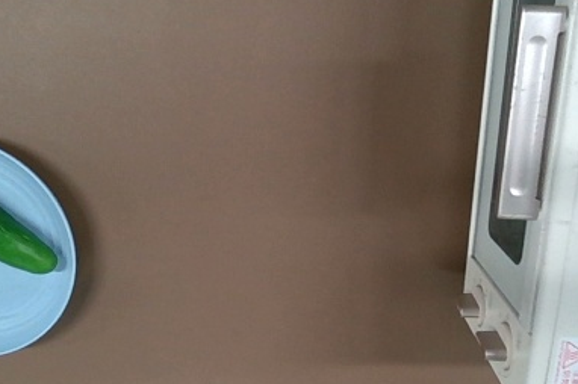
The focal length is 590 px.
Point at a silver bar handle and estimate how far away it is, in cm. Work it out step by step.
Position in the image: (542, 23)
Endpoints: (514, 218), (545, 6)
Apparent size = sqrt((545 - 514)^2 + (218 - 6)^2) = 214 px
Actual size ≈ 13.2 cm
Distance = focal length * actual size / apparent size = 590 * 13.2 / 214 = 36.4 cm
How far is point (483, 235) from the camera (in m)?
0.524
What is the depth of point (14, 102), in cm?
53.8
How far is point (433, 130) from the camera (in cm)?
55.5
